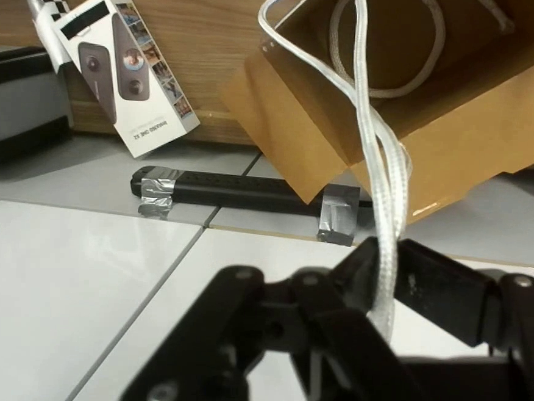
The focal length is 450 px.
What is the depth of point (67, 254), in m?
0.51
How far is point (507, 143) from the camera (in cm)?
46.4
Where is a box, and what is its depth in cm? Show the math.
Location: (104, 35)
Edge pixels: (92, 91), (160, 52)
Apparent size = sqrt((160 - 92)^2 + (91 - 52)^2) = 78 px
Physical size ≈ 12.2 cm
Depth = focal length * physical size / apparent size = 450 * 12.2 / 78 = 70.4 cm
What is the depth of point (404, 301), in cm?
15.8
